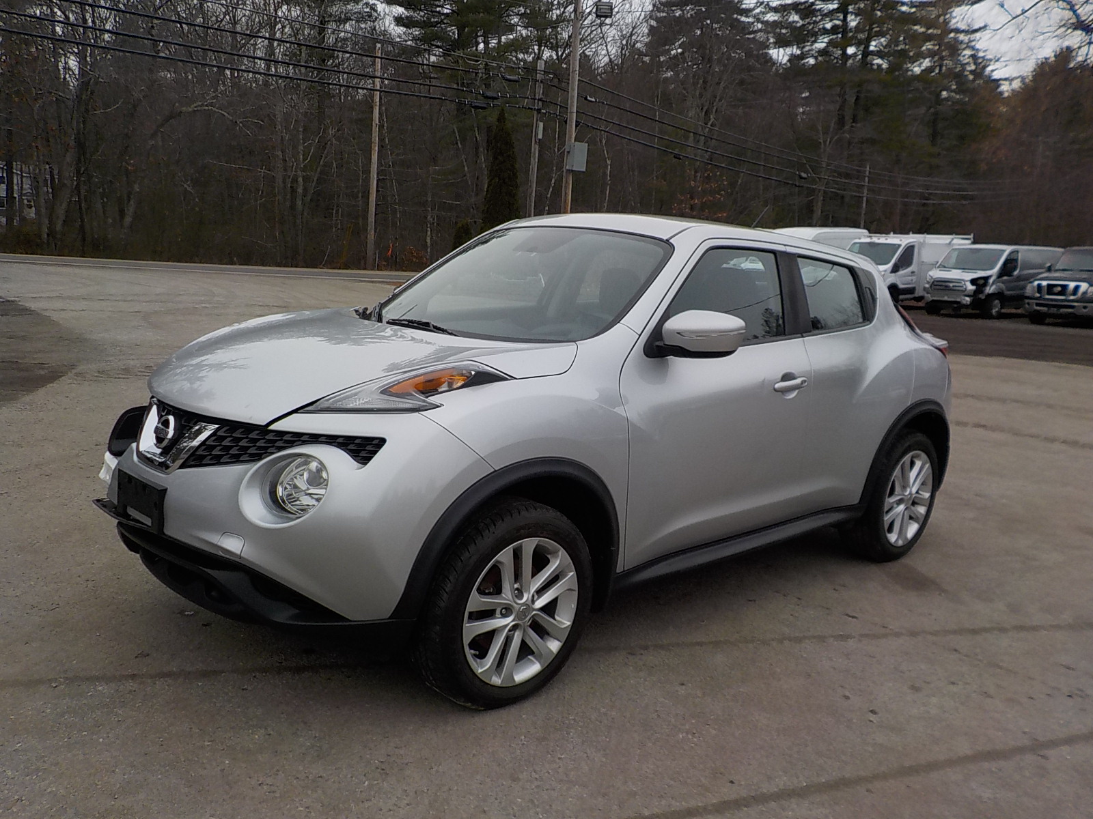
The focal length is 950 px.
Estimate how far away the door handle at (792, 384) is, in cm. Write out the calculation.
Edges: (773, 385), (806, 385)
Actual span ≈ 13.0 cm
Span in pixels = 806 - 773 = 33 px
Distance = focal length · actual span / span in pixels = 950 · 13.0 / 33 = 374.2 cm
